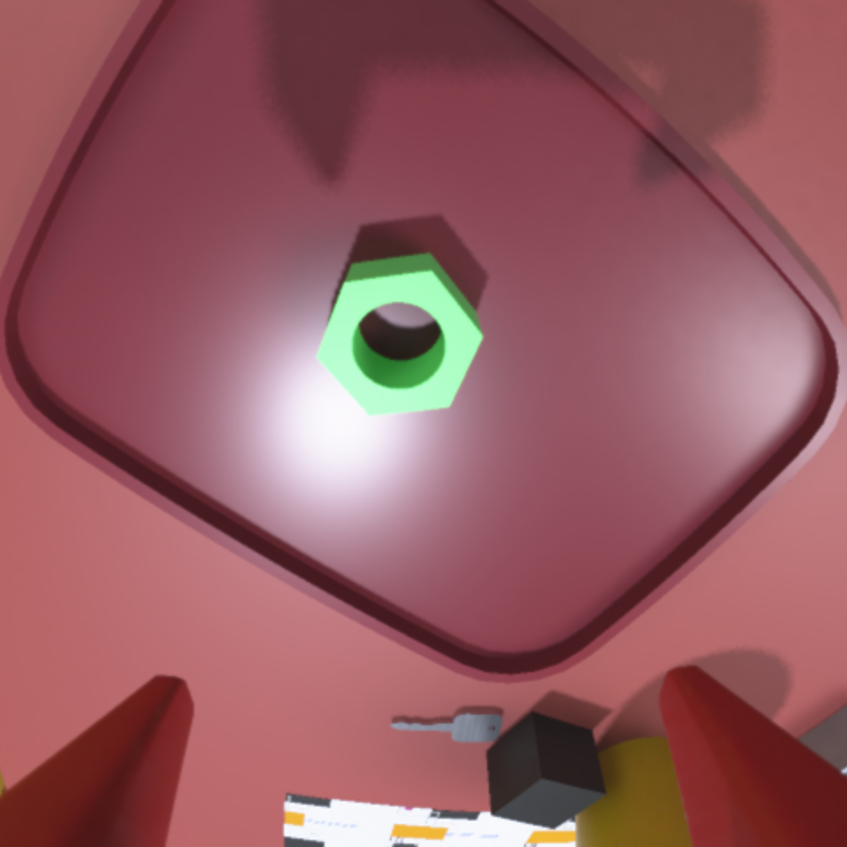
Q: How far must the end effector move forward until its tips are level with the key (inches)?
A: 4.9 inches
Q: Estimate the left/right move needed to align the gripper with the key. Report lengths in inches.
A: Right 0.8 inches
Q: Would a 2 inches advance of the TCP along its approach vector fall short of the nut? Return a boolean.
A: True
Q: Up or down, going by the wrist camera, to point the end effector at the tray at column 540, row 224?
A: Up
